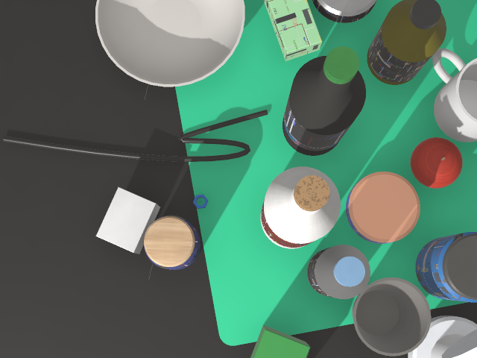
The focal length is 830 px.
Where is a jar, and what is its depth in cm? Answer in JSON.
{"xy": [171, 242], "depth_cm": 91.2}
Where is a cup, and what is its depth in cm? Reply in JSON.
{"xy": [391, 316], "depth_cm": 99.1}
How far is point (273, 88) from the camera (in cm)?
102.9
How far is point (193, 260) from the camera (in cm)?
97.6
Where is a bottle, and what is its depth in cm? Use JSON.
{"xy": [323, 101], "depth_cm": 79.7}
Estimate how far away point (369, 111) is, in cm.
102.5
